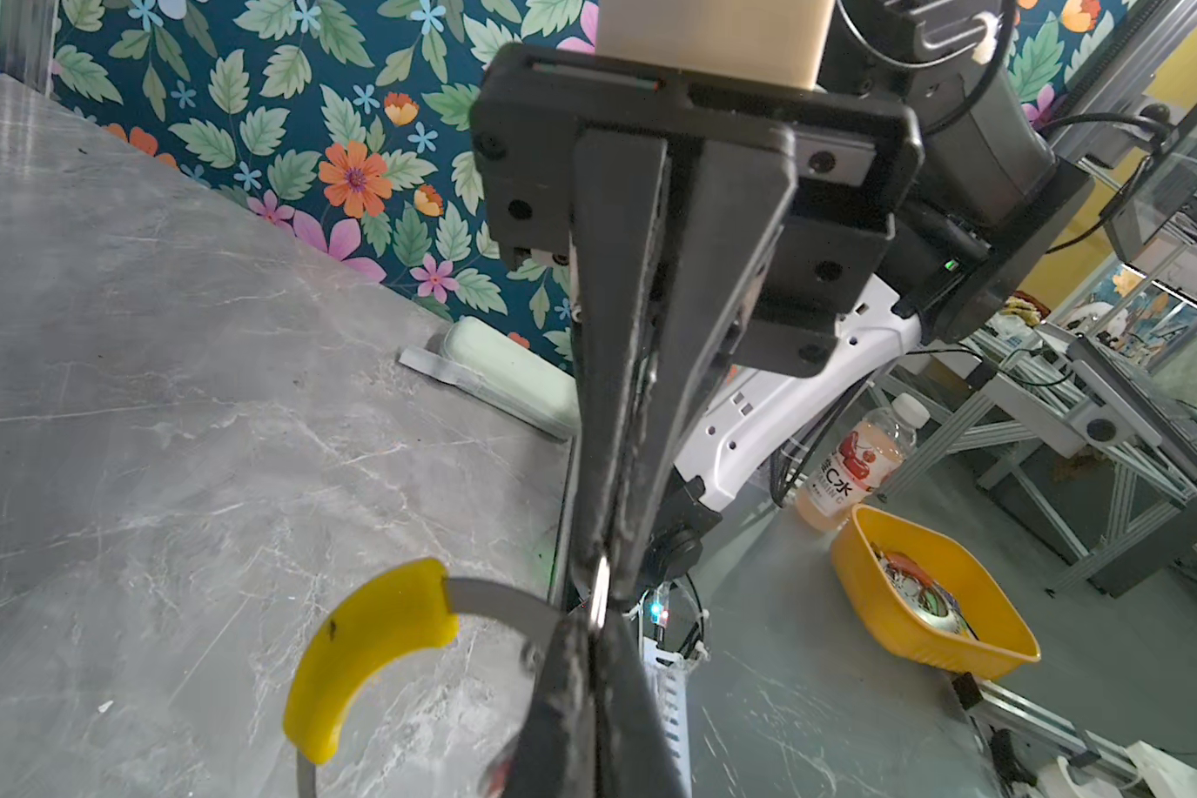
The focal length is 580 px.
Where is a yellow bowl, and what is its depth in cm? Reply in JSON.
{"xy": [1004, 648], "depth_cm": 64.8}
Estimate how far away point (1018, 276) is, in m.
0.38
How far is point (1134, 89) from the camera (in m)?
0.57
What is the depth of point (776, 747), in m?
0.48
